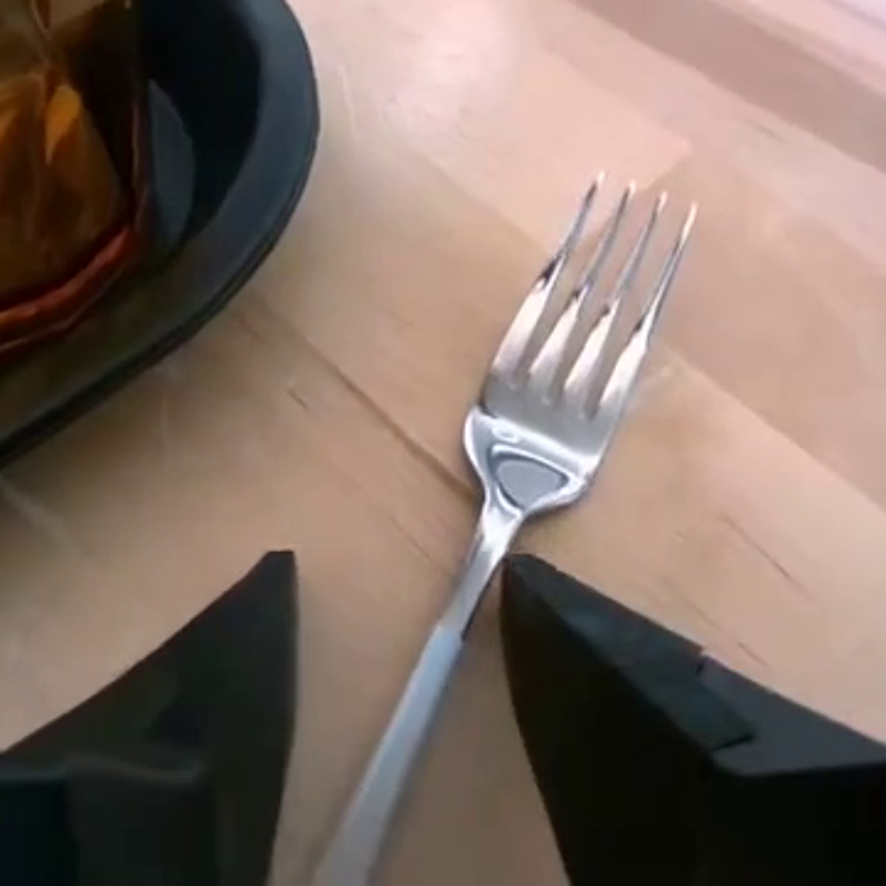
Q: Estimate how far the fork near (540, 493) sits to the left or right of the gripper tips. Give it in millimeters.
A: Laterally, the fork near (540, 493) lies away from the gripper tips by 21 millimeters to the right.
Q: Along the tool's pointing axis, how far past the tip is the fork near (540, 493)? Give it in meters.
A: The fork near (540, 493) lies ahead of the gripper tips, along the gripper axis, by 0.015 meters.
